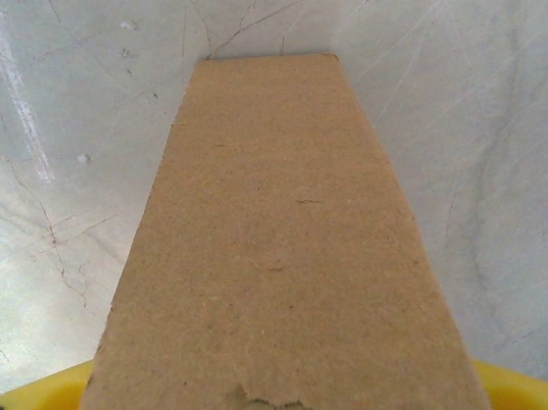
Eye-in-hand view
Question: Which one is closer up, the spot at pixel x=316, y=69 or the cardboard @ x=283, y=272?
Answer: The cardboard @ x=283, y=272 is closer.

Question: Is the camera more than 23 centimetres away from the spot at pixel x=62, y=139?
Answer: No

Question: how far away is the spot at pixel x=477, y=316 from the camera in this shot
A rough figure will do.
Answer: Around 26 centimetres.

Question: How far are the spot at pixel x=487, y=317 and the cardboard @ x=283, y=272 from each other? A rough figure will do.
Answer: Approximately 25 centimetres.

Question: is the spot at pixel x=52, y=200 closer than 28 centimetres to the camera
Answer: Yes

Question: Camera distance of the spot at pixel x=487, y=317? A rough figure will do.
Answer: The spot at pixel x=487, y=317 sits about 26 centimetres away.

